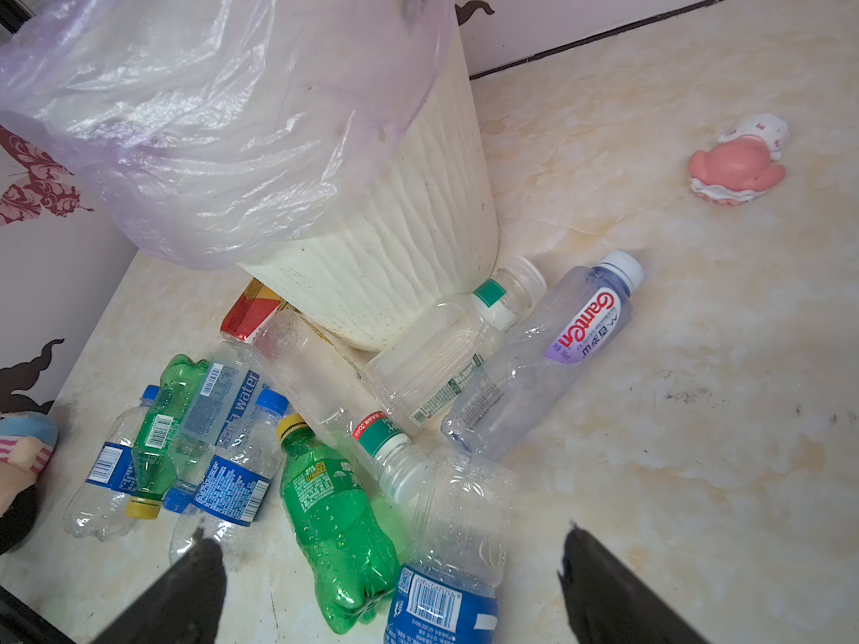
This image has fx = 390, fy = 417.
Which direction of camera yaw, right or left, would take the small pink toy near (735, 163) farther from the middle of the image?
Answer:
Left.
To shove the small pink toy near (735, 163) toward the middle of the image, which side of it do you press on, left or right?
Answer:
Right.
